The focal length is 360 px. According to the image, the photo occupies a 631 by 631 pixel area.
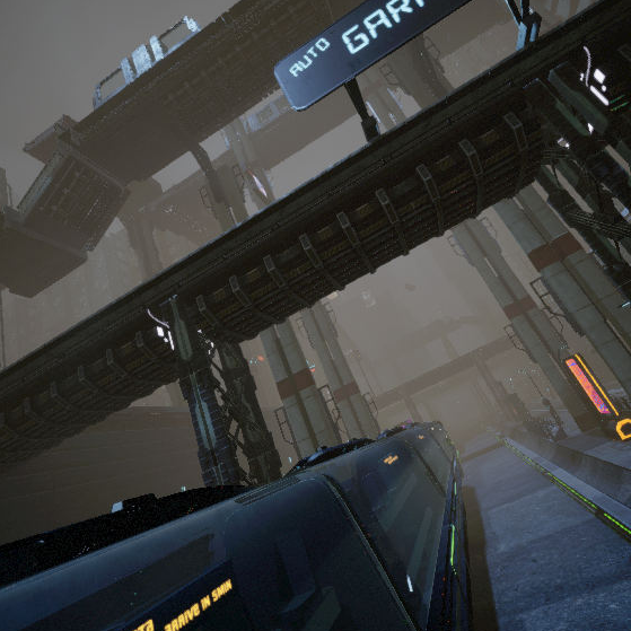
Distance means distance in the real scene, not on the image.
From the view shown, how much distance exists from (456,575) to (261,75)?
27.2 metres

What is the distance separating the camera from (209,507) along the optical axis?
14.1 ft

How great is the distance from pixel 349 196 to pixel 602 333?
547 inches

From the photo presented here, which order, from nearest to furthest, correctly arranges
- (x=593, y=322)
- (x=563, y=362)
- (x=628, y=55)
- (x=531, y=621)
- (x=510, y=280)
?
1. (x=628, y=55)
2. (x=531, y=621)
3. (x=593, y=322)
4. (x=563, y=362)
5. (x=510, y=280)

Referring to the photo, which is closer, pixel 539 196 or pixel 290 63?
pixel 290 63

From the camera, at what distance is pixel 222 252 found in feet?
39.6

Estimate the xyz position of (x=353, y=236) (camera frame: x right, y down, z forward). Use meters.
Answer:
(1.19, -2.40, 10.87)

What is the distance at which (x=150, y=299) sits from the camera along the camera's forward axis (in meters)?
12.9

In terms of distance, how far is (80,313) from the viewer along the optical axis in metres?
71.9

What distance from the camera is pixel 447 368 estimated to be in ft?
197

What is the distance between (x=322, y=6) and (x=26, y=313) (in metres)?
82.3

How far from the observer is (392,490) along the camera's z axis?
9.76m

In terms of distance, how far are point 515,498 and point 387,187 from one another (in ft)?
67.4

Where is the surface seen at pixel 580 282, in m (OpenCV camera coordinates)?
(13.14, -1.63, 17.20)

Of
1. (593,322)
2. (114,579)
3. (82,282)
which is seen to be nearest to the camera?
(593,322)

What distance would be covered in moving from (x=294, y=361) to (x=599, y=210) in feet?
52.6

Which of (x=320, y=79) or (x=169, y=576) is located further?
(x=169, y=576)

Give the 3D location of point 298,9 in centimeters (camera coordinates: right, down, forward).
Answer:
(-95, -1815, 2132)

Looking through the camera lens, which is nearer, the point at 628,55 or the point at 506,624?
the point at 628,55

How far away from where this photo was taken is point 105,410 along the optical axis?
14.9m

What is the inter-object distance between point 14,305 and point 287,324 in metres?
87.0

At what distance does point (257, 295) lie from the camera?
11814 millimetres

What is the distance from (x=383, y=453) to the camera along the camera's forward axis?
13.3m
